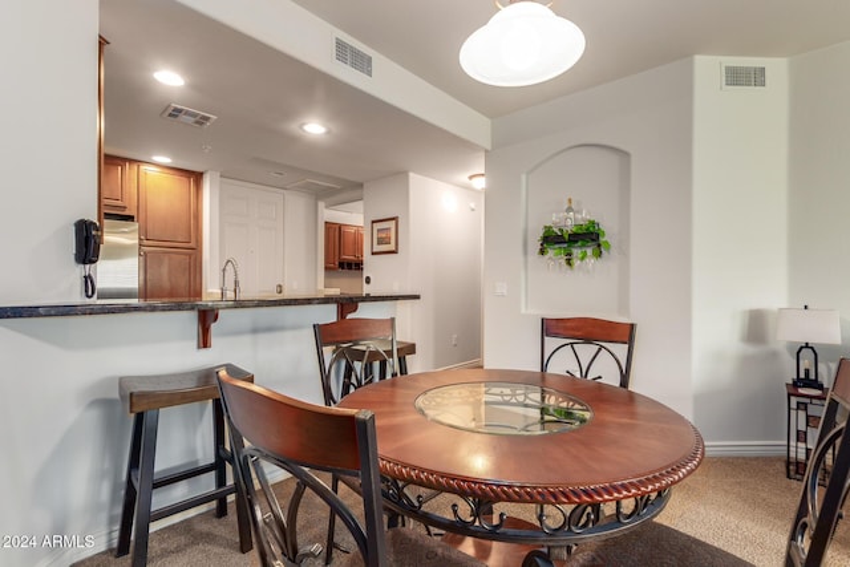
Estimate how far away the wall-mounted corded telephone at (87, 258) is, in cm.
159.2
